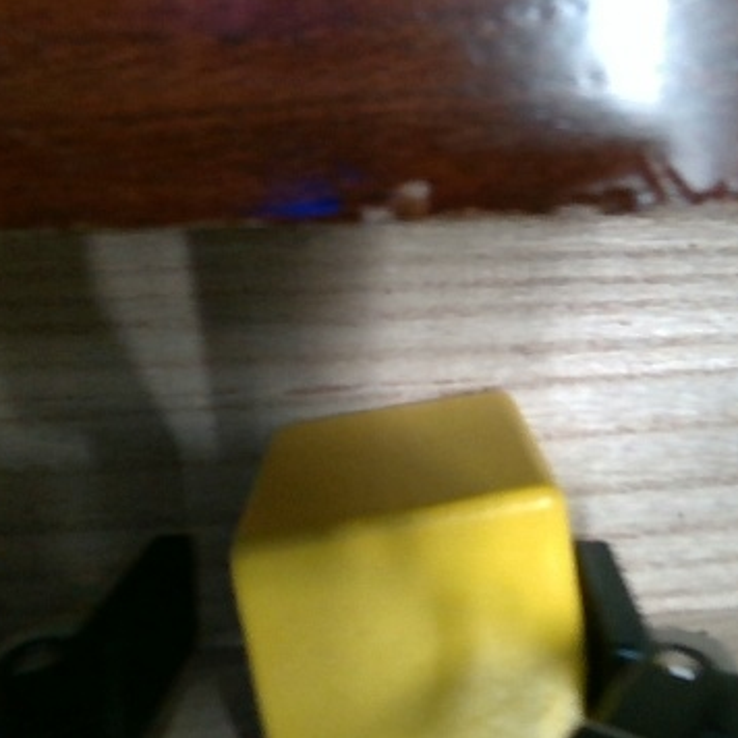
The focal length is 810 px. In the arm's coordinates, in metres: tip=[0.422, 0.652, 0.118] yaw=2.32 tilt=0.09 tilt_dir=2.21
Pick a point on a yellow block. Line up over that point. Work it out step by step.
Yellow block: at (409, 600)
Spot straight below the gripper: (389, 573)
Error right in the image ≈ 0.002 m
Error up in the image ≈ 0.018 m, ignoring height (the point only appears below the landing spot because of the viewpoint)
Image right, in the arm's axes = (cos(yaw), sin(yaw)) = (cos(2.32), sin(2.32)) = (-0.681, 0.732)
Image up, in the arm's axes = (-sin(yaw), cos(yaw)) = (-0.732, -0.681)
Move = error right × image right + error up × image up = 0.002 × (-0.681, 0.732) + 0.018 × (-0.732, -0.681) = (-0.015, -0.011) m
Goal = tip + move = (0.422, 0.652) + (-0.015, -0.011) = (0.407, 0.641) m
Distance to move = √((-0.015)² + (-0.011)²) = 0.019 m
Lined up before the move (within 0.02 m)? 0.019 < 0.02, so yes
